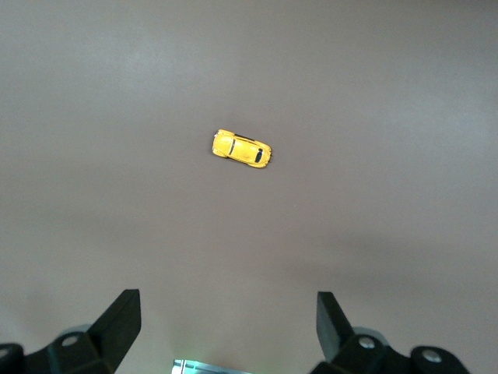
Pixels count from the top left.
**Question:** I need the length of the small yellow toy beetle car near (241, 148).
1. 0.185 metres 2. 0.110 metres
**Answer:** 2. 0.110 metres

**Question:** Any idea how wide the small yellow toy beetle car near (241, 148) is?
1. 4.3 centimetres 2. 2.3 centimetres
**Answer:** 1. 4.3 centimetres

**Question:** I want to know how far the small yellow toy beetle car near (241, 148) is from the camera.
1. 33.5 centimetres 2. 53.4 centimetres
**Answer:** 2. 53.4 centimetres

